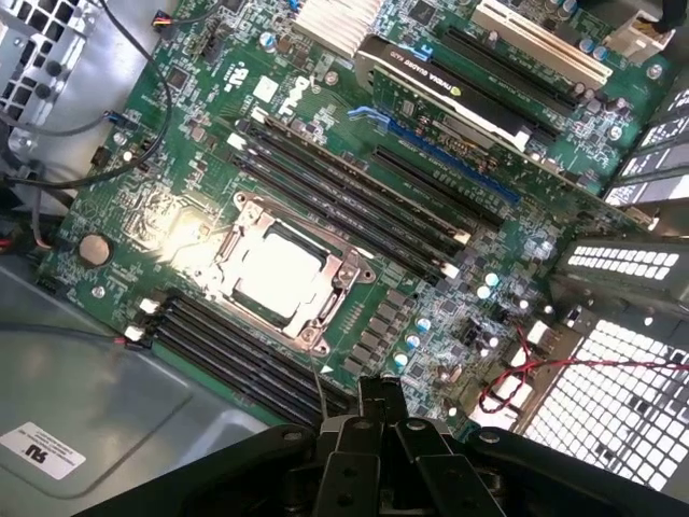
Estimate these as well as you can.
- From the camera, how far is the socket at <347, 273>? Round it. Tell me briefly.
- About 26 cm.
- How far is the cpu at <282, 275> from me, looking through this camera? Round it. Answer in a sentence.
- It's 26 cm away.
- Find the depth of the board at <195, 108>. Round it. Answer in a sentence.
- It's about 27 cm away.
